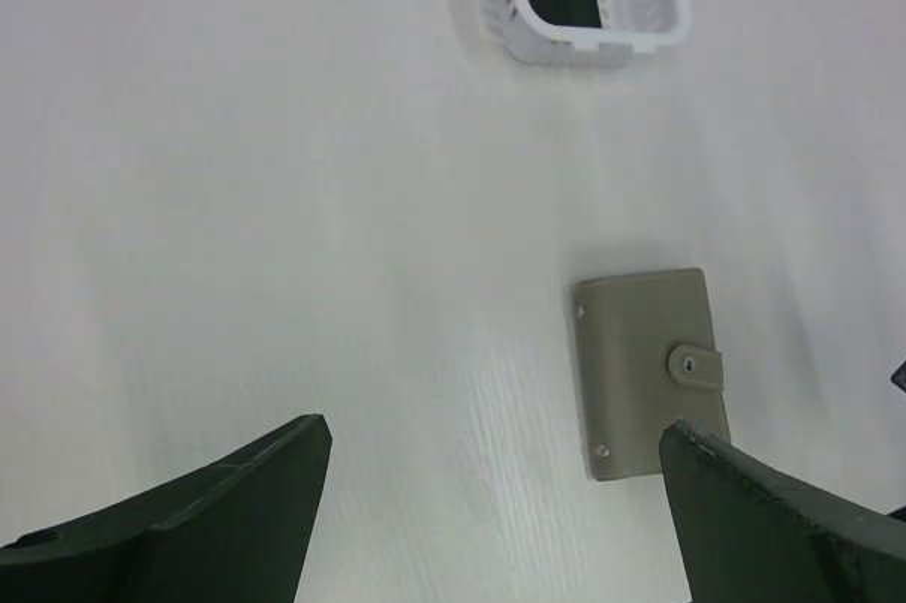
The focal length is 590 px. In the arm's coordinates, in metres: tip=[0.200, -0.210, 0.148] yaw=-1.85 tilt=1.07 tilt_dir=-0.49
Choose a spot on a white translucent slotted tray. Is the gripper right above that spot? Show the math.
White translucent slotted tray: at (637, 36)
Going straight down, the gripper lands at: (391, 444)
Offset right in the image ~ 0.115 m
Offset up in the image ~ 0.213 m
Image right, in the arm's axes = (cos(yaw), sin(yaw)) = (cos(-1.85), sin(-1.85)) = (-0.276, -0.961)
Image up, in the arm's axes = (-sin(yaw), cos(yaw)) = (0.961, -0.276)
Move = offset right * image right + offset up * image up = 0.115 * (-0.276, -0.961) + 0.213 * (0.961, -0.276) = (0.173, -0.169) m
New position = tip + move = (0.200, -0.210) + (0.173, -0.169) = (0.373, -0.379) m
Distance to move = sqrt(0.173**2 + (-0.169)**2) = 0.242 m
Lined up (within 0.02 m)? 0.242 >= 0.02, so no
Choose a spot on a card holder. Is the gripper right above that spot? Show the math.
Card holder: at (650, 362)
Going straight down, the gripper lands at: (391, 444)
Offset right in the image ~ 0.128 m
Offset up in the image ~ 0.042 m
Image right, in the arm's axes = (cos(yaw), sin(yaw)) = (cos(-1.85), sin(-1.85)) = (-0.276, -0.961)
Image up, in the arm's axes = (-sin(yaw), cos(yaw)) = (0.961, -0.276)
Move = offset right * image right + offset up * image up = 0.128 * (-0.276, -0.961) + 0.042 * (0.961, -0.276) = (0.005, -0.135) m
New position = tip + move = (0.200, -0.210) + (0.005, -0.135) = (0.205, -0.345) m
Distance to move = sqrt(0.005**2 + (-0.135)**2) = 0.135 m
Lined up (within 0.02 m)? 0.135 >= 0.02, so no
